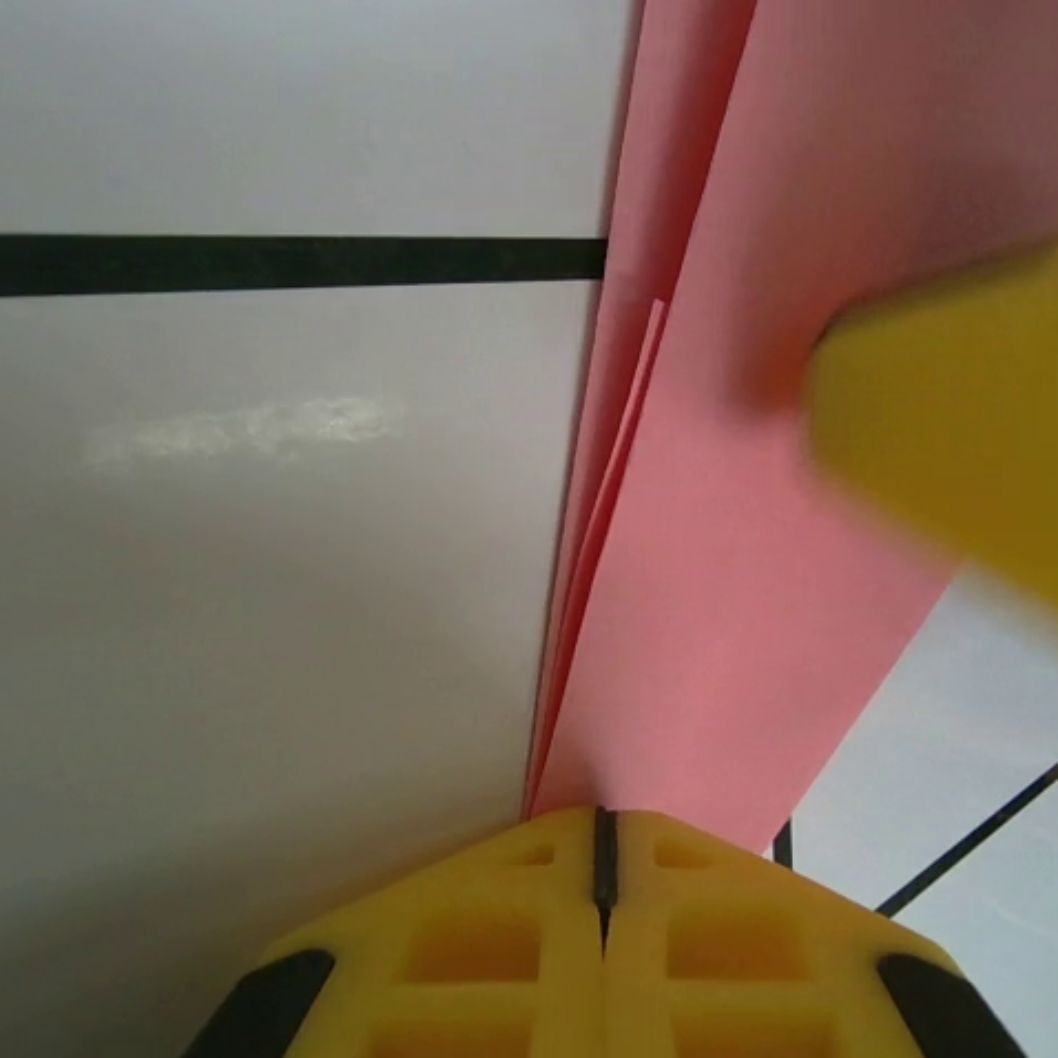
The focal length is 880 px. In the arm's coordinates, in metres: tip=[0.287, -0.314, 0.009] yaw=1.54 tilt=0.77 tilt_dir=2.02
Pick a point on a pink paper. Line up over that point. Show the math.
Pink paper: at (897, 133)
Going straight down, the gripper lands at: (583, 843)
Offset right in the image: about 0.051 m
Offset up in the image: about 0.085 m
Image right, in the arm's axes = (cos(yaw), sin(yaw)) = (cos(1.54), sin(1.54)) = (0.031, 1.000)
Image up, in the arm's axes = (-sin(yaw), cos(yaw)) = (-1.000, 0.031)
Move = offset right * image right + offset up * image up = 0.051 * (0.031, 1.000) + 0.085 * (-1.000, 0.031) = (-0.083, 0.054) m
Goal = tip + move = (0.287, -0.314) + (-0.083, 0.054) = (0.204, -0.260) m
Distance to move = sqrt((-0.083)^2 + 0.054^2) = 0.099 m
Already lined up (within 0.02 m)? 0.099 >= 0.02, so no
